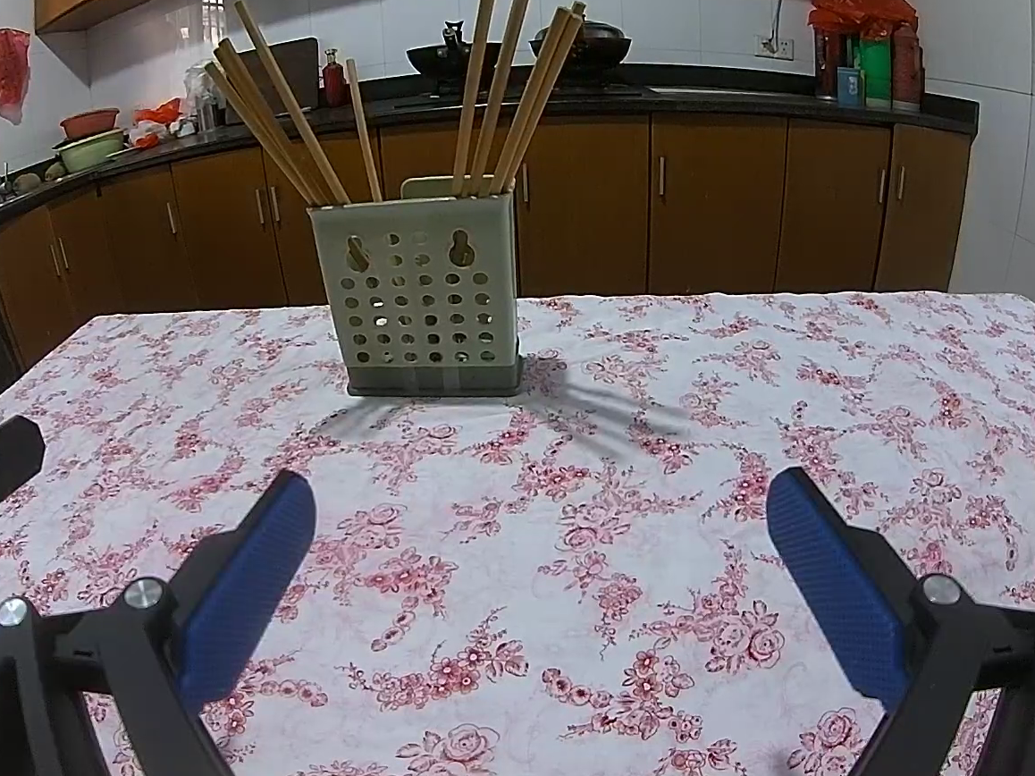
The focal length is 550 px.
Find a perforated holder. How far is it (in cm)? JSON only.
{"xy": [419, 276], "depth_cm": 34.6}
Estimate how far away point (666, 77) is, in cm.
185.2
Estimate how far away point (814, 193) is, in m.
1.488
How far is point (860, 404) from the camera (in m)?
0.353
